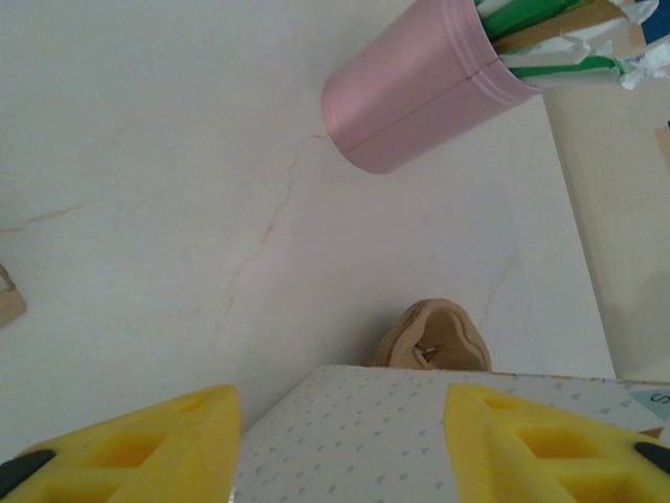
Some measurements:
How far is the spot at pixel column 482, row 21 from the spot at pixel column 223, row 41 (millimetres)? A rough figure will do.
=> 190
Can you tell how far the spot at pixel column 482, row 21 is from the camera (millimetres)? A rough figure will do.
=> 243
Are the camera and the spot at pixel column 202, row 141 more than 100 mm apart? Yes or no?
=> yes
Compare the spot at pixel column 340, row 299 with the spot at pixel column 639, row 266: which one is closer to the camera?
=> spot at pixel column 340, row 299
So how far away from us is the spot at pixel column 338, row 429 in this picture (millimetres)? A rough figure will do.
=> 198
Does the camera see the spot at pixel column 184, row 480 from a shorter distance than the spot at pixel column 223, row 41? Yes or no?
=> yes
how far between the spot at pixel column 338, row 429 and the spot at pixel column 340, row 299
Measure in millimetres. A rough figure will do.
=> 144
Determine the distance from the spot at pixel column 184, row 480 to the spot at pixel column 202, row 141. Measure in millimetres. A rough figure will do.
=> 262
